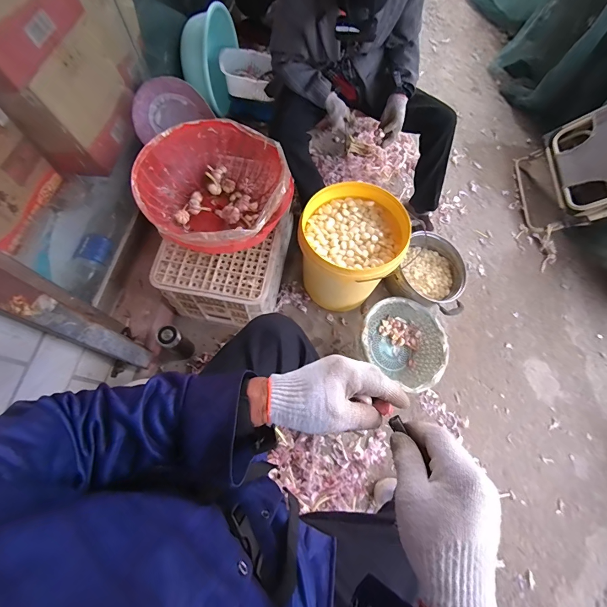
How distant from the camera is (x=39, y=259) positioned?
1.057 metres

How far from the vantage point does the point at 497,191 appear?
201.9cm

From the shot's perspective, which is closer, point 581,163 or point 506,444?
point 506,444

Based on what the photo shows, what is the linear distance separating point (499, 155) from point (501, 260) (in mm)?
911

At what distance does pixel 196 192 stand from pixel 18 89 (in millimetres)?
541

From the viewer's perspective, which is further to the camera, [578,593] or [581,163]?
[581,163]

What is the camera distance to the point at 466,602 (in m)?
0.265

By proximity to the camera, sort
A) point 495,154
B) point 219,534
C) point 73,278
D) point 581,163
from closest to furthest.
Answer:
point 219,534, point 73,278, point 581,163, point 495,154

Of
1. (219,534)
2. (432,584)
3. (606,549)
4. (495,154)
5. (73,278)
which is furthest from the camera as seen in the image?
(495,154)

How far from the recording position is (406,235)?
102.8cm

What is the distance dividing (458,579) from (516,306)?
171.2cm

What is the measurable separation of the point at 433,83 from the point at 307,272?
203.8 centimetres

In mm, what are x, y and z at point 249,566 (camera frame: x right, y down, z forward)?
(-49, 237, 301)

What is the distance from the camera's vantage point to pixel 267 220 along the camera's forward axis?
3.025 ft

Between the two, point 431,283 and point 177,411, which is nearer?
point 177,411

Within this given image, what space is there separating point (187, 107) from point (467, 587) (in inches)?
57.83

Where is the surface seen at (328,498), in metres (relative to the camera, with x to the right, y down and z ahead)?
(0.081, 0.639, 1.094)

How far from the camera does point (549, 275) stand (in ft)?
6.081

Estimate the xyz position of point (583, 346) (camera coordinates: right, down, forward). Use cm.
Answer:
(147.0, 22.4, 175.1)

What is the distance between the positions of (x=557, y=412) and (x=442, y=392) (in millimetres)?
599

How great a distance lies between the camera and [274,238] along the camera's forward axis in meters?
1.094

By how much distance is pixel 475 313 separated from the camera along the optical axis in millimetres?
1582

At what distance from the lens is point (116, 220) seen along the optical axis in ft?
4.415
